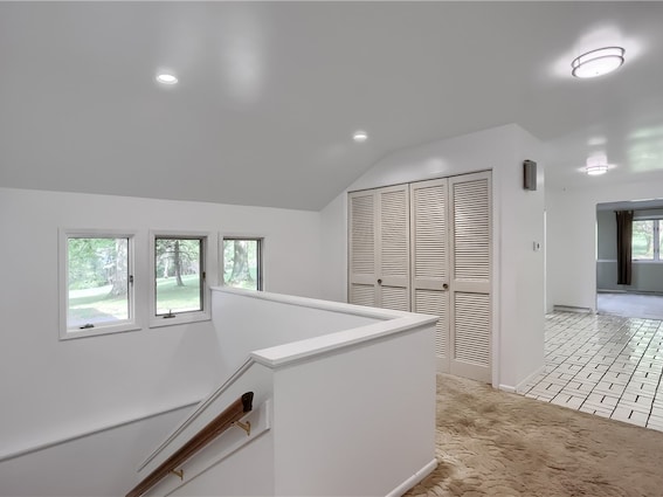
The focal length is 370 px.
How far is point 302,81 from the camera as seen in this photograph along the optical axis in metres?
2.67

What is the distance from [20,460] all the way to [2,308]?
1.29 metres

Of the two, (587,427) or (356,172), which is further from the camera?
(356,172)

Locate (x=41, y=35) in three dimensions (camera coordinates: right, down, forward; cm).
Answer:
(-161, -118, 198)

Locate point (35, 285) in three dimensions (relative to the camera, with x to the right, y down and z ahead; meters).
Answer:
(-2.57, 0.32, 3.10)

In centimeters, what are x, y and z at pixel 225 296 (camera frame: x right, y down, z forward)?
(-115, 51, 391)

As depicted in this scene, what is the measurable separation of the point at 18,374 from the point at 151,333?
1.10 metres

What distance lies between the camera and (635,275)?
398 inches

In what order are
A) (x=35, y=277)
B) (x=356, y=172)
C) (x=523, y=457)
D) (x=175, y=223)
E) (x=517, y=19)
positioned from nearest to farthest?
(x=517, y=19), (x=523, y=457), (x=35, y=277), (x=175, y=223), (x=356, y=172)

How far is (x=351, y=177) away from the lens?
4861 millimetres

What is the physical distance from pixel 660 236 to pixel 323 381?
11869 millimetres

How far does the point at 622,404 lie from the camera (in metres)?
3.32

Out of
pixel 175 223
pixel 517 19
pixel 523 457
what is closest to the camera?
pixel 517 19

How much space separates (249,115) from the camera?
3.11 m

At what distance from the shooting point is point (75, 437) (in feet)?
10.7

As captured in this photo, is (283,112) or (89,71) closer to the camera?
(89,71)

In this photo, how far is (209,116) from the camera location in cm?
302

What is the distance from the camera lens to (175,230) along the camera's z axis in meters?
3.93

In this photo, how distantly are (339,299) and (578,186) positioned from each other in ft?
17.6

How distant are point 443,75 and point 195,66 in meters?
1.70

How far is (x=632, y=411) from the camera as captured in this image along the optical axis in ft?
10.5

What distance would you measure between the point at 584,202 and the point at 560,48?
6.05 meters
